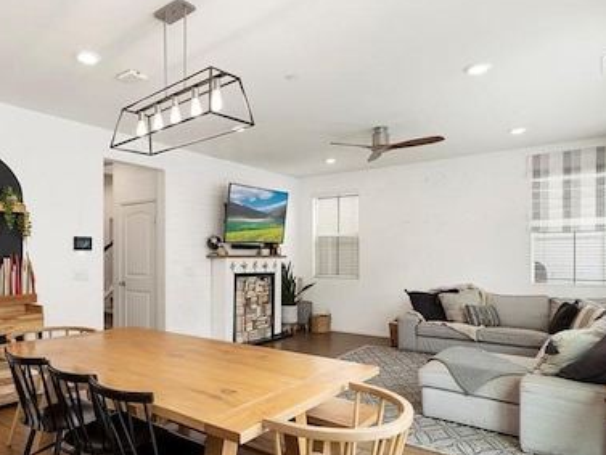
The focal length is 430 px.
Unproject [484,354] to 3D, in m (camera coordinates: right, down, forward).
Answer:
(1.43, 1.04, 3.64)

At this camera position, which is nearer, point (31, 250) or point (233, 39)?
point (233, 39)

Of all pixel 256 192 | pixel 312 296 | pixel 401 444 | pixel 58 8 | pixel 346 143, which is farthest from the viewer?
pixel 312 296

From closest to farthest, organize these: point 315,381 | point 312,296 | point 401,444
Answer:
1. point 401,444
2. point 315,381
3. point 312,296

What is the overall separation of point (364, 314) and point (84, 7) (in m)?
5.91

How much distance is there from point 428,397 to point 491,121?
2962 millimetres

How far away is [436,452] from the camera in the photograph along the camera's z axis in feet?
9.66

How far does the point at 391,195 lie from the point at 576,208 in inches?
91.2

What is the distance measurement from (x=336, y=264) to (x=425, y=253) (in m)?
1.49

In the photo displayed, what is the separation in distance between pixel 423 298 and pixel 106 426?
16.8 feet

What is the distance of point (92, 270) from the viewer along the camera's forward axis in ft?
14.1

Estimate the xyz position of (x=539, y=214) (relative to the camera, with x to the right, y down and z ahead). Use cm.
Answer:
(300, -13, 609)

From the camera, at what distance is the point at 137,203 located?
5.79 metres

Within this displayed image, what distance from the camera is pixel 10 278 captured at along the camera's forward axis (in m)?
3.53

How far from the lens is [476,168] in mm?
6475

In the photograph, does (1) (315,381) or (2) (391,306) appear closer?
(1) (315,381)

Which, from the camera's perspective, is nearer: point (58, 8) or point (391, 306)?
point (58, 8)

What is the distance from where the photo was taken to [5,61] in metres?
2.89

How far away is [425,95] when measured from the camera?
400cm

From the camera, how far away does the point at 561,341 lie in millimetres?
3135

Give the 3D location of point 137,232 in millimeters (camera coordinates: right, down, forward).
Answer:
(-2355, 79, 5779)

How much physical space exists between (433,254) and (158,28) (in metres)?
5.21

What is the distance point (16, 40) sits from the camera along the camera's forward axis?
2.62 metres
